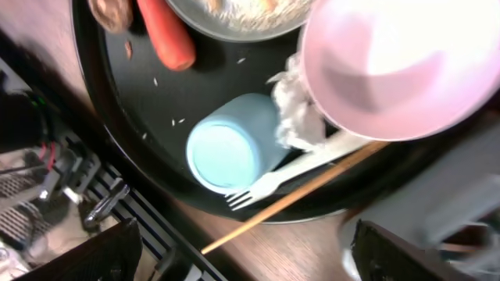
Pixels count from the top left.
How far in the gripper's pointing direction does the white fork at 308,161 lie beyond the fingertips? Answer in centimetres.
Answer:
about 12.8 cm
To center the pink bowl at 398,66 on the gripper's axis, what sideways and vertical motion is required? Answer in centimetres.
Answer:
11.8 cm to the right, then 4.1 cm up
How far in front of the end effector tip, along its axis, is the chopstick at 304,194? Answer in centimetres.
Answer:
about 12.9 cm
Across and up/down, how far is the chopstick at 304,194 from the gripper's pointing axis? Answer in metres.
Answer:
0.054 m to the right, then 0.079 m down
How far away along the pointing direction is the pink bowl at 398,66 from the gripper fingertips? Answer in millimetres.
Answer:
about 133 mm
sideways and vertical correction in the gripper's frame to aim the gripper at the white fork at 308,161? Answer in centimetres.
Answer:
5.3 cm to the right, then 4.2 cm down
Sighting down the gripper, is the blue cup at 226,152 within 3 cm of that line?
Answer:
yes
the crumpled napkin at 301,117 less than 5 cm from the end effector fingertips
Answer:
no
